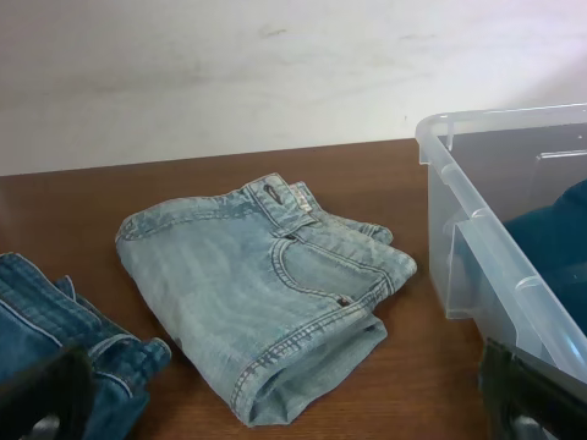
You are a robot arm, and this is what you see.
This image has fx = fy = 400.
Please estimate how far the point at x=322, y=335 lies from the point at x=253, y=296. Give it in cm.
7.2 cm.

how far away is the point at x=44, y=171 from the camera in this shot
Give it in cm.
65.1 cm.

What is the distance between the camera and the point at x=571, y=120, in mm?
305 mm.

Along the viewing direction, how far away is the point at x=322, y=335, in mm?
259 mm.

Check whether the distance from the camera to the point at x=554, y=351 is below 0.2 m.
Yes.

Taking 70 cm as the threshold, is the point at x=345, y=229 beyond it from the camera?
No.

